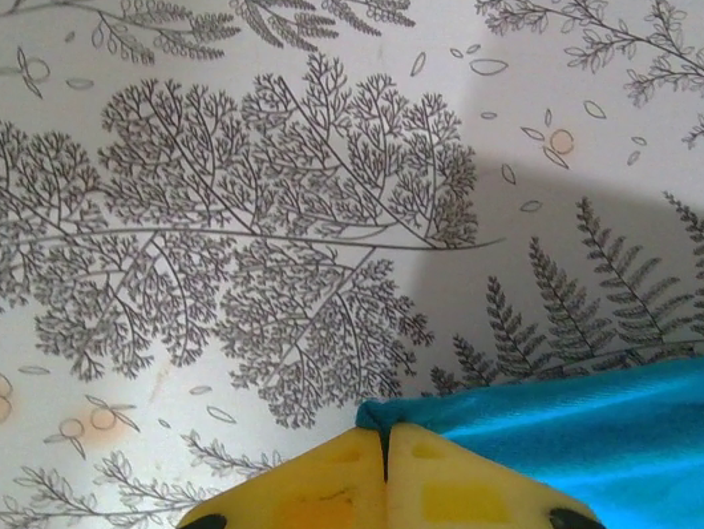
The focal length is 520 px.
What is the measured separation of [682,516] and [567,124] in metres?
0.132

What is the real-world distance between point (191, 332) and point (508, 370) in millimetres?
97

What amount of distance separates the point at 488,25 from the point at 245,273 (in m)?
0.101

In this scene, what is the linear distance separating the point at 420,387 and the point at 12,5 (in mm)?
153

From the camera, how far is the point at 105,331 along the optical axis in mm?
149

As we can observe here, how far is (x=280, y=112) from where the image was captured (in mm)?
146

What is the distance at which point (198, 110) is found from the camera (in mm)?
144

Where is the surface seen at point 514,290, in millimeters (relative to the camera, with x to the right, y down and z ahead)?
(51, 8, 159)

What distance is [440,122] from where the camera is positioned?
151mm

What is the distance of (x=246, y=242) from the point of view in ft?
0.492

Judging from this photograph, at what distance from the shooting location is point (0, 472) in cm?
15.1

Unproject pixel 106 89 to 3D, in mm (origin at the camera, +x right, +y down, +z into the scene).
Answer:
(-66, -47, 142)

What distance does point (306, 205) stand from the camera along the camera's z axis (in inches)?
5.91

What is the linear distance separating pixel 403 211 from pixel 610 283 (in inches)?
2.82

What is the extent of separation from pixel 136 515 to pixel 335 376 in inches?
2.84

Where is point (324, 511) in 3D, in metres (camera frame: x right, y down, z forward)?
(-0.004, 0.035, 0.073)

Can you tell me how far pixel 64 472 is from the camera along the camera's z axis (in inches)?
6.02

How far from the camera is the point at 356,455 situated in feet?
0.264
